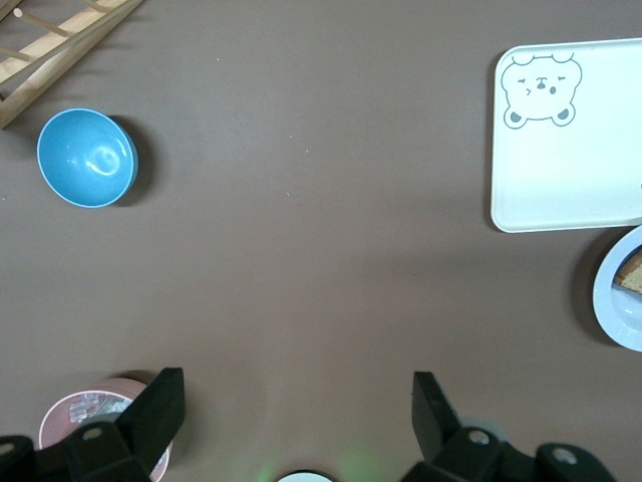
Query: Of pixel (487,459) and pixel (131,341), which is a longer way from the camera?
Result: Pixel (131,341).
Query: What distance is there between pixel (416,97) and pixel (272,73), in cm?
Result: 21.3 cm.
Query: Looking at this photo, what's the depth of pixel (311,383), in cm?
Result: 66.5 cm.
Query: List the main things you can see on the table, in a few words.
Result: Wooden rack, blue bowl, white tray, plate with bread-like food, pink container
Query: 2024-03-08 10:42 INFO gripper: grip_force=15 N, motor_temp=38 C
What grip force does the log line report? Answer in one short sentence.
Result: The log line reports a grip force of 15 N.
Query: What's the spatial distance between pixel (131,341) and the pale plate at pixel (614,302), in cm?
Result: 78.6 cm.
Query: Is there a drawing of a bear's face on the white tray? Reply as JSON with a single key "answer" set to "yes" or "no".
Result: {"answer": "yes"}
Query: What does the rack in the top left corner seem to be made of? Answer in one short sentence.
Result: It seems to be made of light-coloured wood.
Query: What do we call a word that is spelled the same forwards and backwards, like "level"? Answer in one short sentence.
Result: A word like that is called a palindrome.
